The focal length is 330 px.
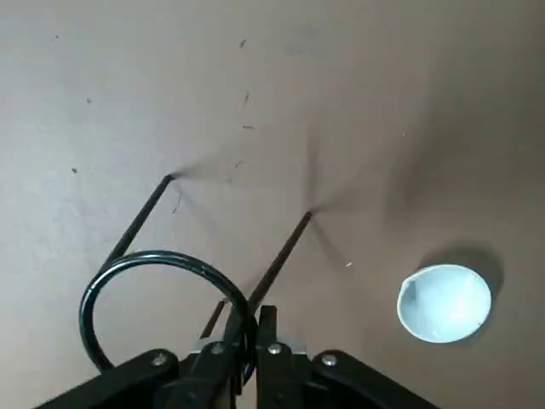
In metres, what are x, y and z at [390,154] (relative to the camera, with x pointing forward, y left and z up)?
(0.236, -0.084, 0.037)

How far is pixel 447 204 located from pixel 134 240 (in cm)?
24.9

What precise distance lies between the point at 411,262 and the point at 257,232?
0.409ft

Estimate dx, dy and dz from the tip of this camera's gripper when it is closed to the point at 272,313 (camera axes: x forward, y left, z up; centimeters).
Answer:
(-1.7, -0.8, 0.9)

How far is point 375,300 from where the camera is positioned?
10.78 inches

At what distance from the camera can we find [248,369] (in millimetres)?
134

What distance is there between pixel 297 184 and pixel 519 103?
0.520 feet

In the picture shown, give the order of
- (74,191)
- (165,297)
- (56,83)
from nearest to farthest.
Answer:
(56,83) → (74,191) → (165,297)

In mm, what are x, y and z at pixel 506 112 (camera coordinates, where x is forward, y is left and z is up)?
(221, -158, 64)

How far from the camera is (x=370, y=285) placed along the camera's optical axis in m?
0.270

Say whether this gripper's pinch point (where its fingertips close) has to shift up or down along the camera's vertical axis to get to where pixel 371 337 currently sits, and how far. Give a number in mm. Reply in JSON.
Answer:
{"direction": "down", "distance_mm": 60}

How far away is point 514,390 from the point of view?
28.9 cm

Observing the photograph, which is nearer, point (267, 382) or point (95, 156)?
point (267, 382)

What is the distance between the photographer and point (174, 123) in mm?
243

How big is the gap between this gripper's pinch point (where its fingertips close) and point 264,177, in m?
0.121

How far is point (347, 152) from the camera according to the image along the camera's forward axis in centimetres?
23.8

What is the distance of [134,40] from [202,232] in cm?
14.7

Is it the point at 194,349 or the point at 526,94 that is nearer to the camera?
the point at 194,349

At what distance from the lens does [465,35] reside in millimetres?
210

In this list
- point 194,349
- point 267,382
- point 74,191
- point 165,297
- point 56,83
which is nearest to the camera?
point 267,382

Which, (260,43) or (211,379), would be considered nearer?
(211,379)

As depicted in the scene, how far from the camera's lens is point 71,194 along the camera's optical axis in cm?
26.7

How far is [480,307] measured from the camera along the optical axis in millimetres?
245

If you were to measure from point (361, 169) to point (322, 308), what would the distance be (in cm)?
12.2

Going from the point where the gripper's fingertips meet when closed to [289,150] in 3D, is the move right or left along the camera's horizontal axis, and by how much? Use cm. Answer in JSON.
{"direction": "right", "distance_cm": 2.0}

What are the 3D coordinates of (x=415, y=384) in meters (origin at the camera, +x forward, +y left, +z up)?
(0.296, -0.129, -0.162)

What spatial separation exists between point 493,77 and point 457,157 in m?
0.055
